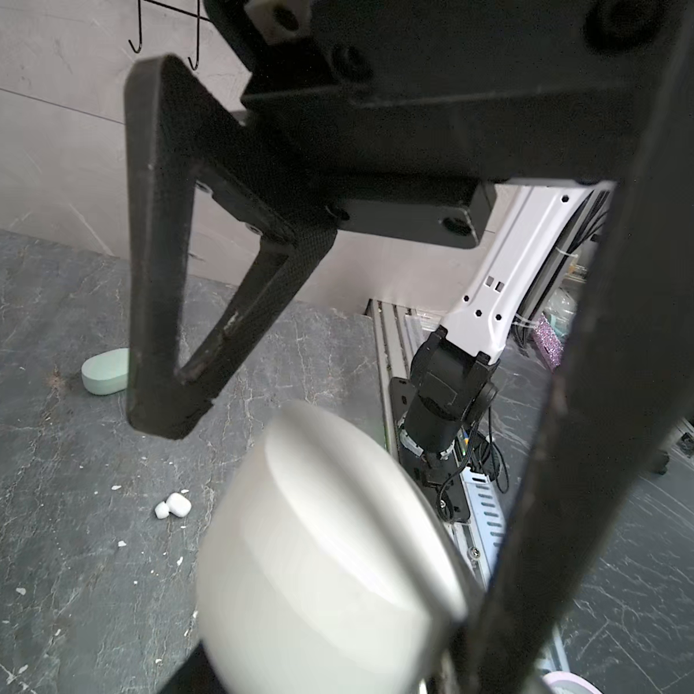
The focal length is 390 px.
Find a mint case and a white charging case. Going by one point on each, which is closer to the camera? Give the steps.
Mint case: pixel (106, 373), depth ≈ 40.8 cm
White charging case: pixel (180, 505), depth ≈ 33.6 cm
Comparison: 33.6 < 40.8
Answer: white charging case
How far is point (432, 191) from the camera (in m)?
0.10
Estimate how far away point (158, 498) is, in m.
0.35
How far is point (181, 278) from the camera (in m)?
0.09
